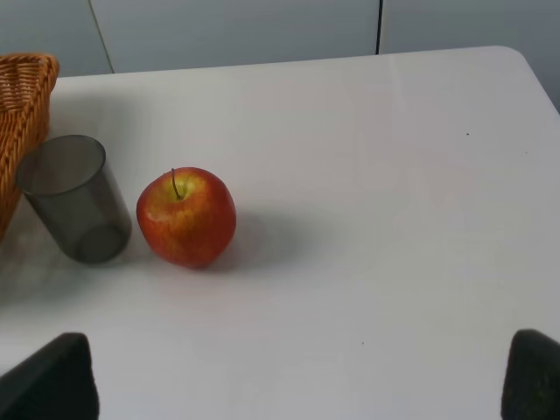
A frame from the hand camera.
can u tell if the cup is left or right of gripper left
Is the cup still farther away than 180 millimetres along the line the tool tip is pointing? yep
